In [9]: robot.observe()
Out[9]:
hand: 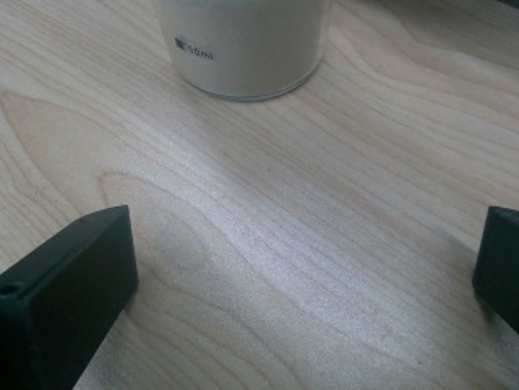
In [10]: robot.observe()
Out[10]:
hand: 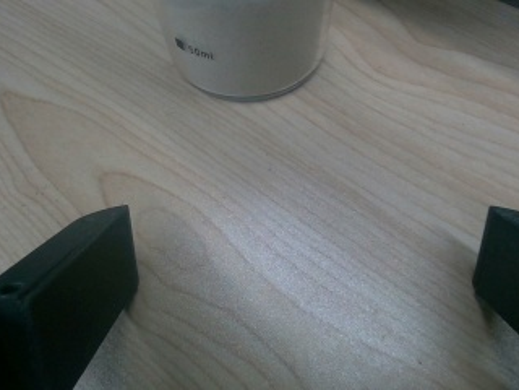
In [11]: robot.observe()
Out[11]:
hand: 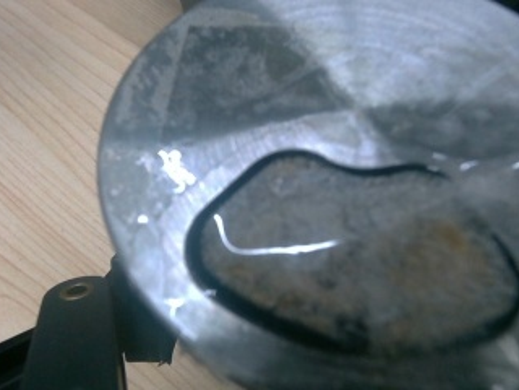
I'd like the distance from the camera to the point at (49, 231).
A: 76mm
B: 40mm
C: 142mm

C

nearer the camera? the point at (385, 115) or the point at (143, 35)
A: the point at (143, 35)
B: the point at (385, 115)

B

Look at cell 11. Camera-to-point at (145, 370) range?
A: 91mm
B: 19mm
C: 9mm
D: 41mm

A

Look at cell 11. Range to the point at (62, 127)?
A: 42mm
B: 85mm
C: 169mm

C

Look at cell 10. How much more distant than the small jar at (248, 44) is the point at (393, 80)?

24mm

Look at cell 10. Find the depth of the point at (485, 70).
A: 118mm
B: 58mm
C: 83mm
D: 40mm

A

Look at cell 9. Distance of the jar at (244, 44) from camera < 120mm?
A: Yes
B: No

A

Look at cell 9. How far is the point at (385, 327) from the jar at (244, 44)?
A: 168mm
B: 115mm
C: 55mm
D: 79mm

D

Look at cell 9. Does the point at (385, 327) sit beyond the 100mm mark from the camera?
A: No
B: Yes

A

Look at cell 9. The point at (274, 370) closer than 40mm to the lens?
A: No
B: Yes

A

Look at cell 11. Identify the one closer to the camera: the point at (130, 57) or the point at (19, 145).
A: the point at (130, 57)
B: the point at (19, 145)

B

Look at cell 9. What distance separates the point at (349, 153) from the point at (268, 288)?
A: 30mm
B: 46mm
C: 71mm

B

